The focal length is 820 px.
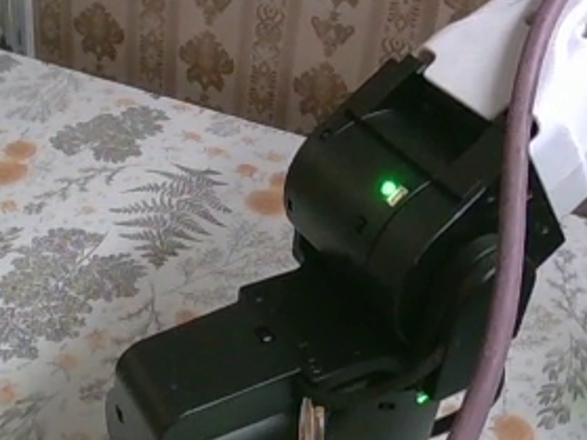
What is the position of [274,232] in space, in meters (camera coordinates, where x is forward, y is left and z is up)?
(0.712, 0.016, -0.011)

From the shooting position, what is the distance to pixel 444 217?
0.24 m

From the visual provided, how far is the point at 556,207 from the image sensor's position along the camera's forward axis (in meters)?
0.27

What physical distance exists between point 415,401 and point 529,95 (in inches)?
4.30

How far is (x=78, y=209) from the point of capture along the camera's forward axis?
2.307ft

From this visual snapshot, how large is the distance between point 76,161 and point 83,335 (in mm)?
237

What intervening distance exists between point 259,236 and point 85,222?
5.81 inches

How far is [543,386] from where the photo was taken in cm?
59.4

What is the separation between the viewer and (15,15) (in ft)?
3.22

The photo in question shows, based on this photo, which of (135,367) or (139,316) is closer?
(135,367)

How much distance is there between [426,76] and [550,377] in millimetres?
397

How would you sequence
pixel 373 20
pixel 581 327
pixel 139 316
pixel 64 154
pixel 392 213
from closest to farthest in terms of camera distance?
pixel 392 213 → pixel 139 316 → pixel 581 327 → pixel 64 154 → pixel 373 20

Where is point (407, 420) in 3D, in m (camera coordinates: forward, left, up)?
(0.287, -0.040, -0.069)

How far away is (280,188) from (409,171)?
518 mm

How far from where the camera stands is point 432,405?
290mm

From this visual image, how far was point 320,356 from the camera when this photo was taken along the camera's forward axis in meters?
0.27

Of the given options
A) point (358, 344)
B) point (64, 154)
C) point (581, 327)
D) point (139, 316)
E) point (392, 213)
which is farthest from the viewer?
point (64, 154)

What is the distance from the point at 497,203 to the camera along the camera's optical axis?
0.24 m

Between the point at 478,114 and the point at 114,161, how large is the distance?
568mm

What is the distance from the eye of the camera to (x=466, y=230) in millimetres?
243

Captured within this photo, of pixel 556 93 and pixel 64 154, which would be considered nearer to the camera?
pixel 556 93

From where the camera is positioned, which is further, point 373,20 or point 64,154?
point 373,20

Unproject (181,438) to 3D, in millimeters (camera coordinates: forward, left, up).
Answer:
(250, 34, -66)
